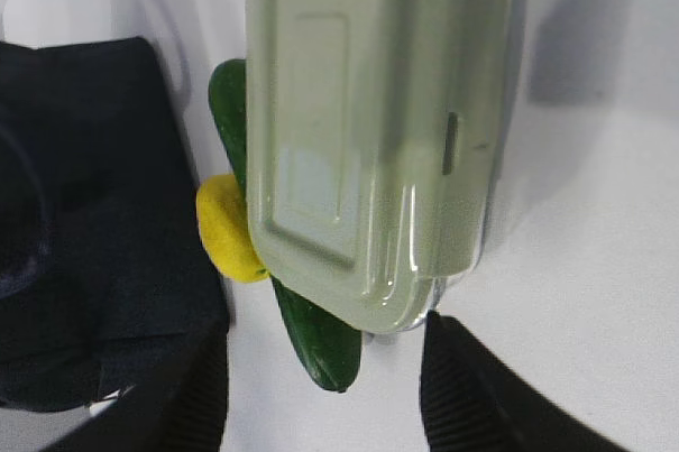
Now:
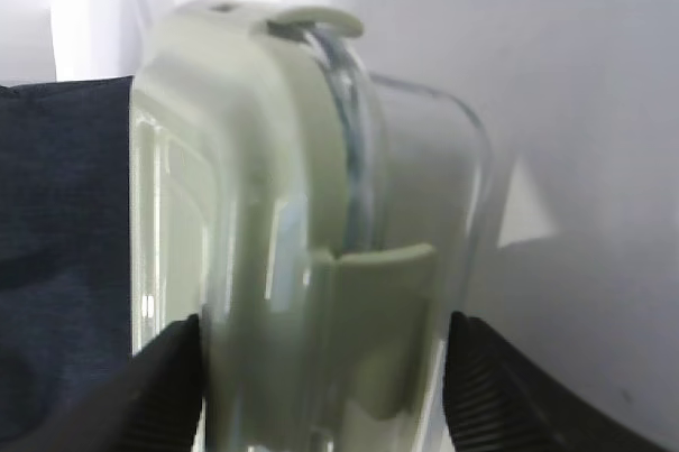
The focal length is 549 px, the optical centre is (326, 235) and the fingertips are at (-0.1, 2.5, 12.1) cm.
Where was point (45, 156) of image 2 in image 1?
[79, 96]
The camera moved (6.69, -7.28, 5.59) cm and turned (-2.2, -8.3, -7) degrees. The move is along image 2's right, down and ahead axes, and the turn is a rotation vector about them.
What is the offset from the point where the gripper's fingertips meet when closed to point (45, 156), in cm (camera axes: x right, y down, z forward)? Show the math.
Match in image 1: (79, 96)
Lens distortion: small
Corrected for the turn = (79, 96) rotated by (2.2, 8.3, 7) degrees = (186, 58)
Disparity in x = 186 - 45 = 141 px
Pixels from centre = 186 - 326 = -140 px
Depth = (focal length · move right - pixels from centre · move ahead) / disparity = (549 · 6.69 - (-140) · 5.59) / 141 = (3672.81 - (-782.6)) / 141 = 4455.41 / 141 = 31.6 cm
Right of the camera ≈ -16.0 cm
Down from the camera ≈ -4.5 cm
Offset = (right, down, depth) - fingertips = (-16.0, -4.5, 31.6) - (-0.1, 2.5, 12.1) = (-15.9, -7.0, 19.5) cm
Would the fingertips close on that exact spot? no
